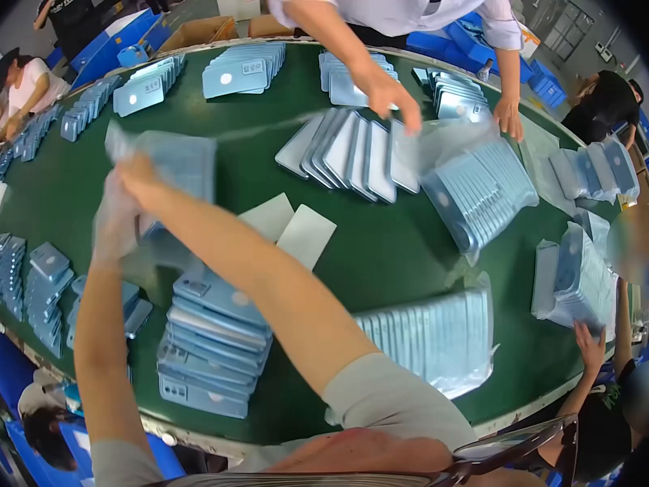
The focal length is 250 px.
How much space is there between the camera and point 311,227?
40.3 cm

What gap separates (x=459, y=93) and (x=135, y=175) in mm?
726

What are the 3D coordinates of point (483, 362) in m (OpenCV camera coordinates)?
(0.263, 0.191, 0.313)

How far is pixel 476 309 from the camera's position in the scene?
1.123ft

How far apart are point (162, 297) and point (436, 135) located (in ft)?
2.035

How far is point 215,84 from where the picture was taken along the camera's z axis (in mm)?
472

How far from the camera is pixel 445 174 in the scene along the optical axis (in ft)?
1.305

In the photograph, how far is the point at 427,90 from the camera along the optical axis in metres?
0.575

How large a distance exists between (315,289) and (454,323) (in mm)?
246

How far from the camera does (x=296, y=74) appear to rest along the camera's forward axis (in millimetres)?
537

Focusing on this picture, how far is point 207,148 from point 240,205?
0.417 ft

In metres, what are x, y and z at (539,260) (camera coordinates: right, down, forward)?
(0.540, 0.039, 0.450)

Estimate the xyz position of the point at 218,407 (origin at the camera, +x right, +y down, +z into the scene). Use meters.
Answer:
(-0.170, 0.269, 0.318)

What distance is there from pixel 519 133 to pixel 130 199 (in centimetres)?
80.0

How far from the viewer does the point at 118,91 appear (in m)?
0.437

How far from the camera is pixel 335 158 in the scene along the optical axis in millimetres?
402

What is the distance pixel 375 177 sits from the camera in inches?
16.75
